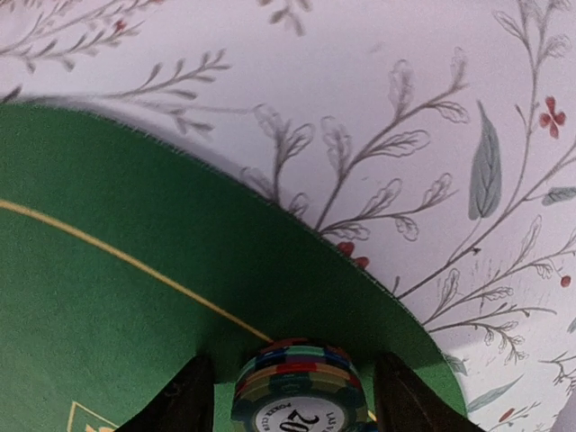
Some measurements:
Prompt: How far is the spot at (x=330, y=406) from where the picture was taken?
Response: About 7.1 cm from the camera.

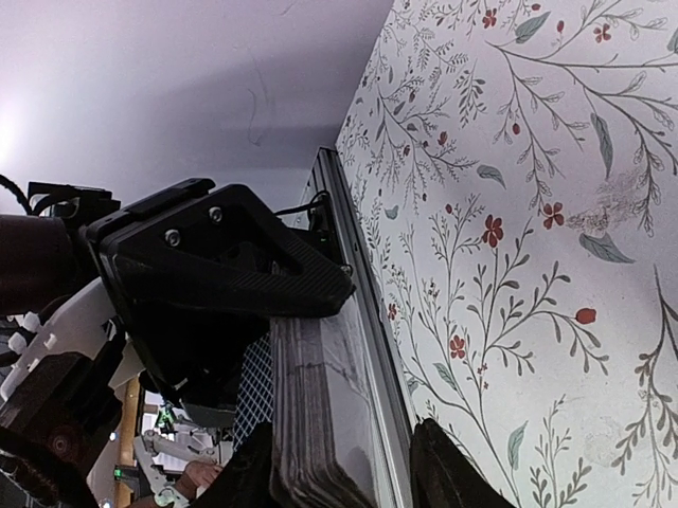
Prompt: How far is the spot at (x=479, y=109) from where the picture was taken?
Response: About 22.6 cm from the camera.

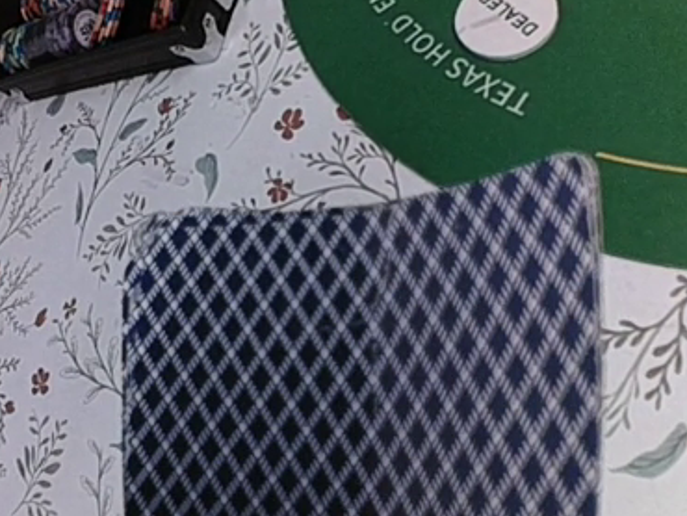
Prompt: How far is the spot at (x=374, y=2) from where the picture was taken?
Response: About 30.1 cm from the camera.

